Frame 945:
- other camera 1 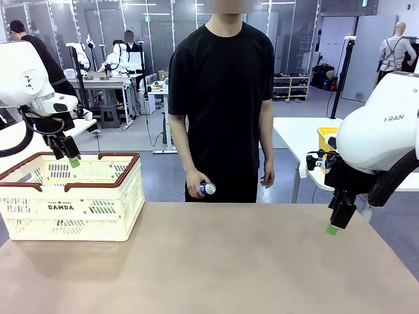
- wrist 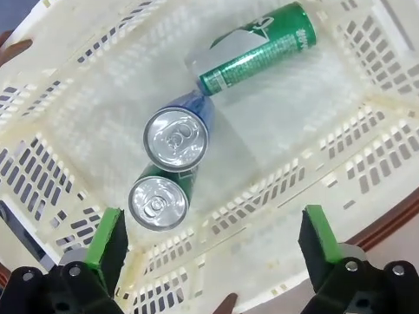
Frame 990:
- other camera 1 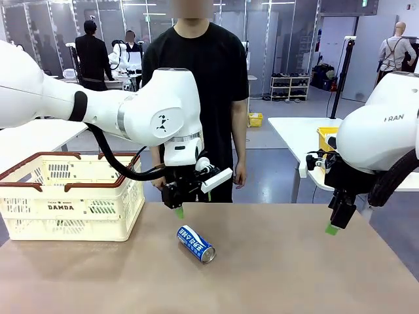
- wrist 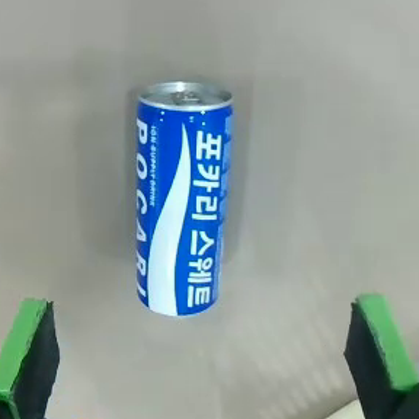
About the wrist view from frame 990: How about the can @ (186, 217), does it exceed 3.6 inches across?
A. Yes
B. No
B. No
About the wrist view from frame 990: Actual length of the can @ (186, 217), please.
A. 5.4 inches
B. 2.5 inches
A. 5.4 inches
